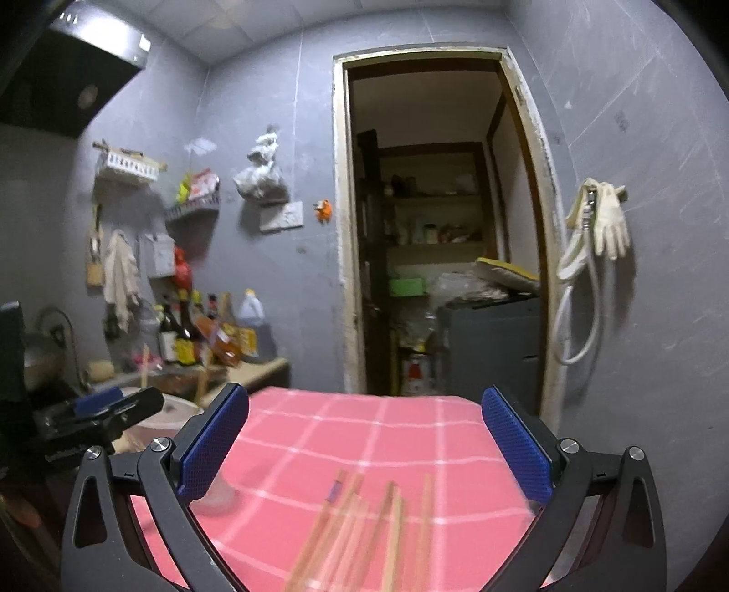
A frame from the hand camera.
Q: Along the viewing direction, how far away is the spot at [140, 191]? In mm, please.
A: 787
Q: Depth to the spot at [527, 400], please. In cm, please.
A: 113.0
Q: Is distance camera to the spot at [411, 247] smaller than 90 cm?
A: No
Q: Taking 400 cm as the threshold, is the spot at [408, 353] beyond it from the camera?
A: No
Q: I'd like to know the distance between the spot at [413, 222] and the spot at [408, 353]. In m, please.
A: 1.007
